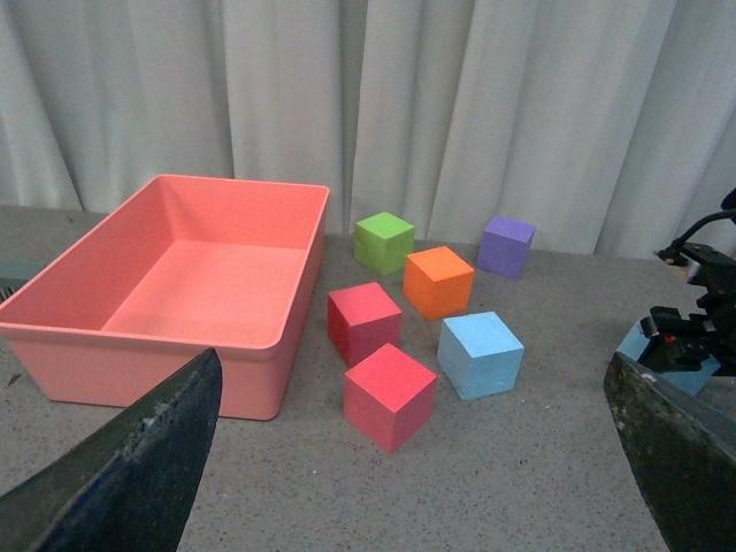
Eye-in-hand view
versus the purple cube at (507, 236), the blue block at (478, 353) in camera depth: closer
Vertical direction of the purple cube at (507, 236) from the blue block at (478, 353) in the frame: up
